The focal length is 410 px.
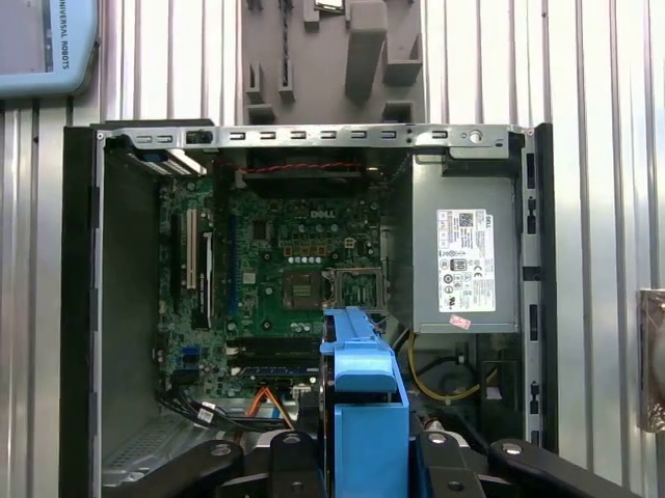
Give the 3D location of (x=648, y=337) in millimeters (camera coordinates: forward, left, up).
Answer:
(459, -359, -95)

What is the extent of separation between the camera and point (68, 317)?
0.295 m

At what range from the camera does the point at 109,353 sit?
31.9cm

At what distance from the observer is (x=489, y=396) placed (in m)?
0.309

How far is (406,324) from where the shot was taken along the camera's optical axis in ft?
1.100

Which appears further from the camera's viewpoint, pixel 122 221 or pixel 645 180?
pixel 645 180

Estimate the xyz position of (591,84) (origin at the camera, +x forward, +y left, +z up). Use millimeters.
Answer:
(478, -307, 198)

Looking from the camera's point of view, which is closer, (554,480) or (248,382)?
(554,480)

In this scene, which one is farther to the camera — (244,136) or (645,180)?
(645,180)

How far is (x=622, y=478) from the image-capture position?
46.4 cm

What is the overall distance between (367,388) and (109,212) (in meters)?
0.279

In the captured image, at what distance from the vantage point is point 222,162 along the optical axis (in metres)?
0.397

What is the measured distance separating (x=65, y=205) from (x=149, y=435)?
0.231m

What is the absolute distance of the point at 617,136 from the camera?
1.560 ft

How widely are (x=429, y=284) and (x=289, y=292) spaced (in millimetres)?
184

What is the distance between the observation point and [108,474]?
31.4cm

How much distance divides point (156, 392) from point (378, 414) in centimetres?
37.1
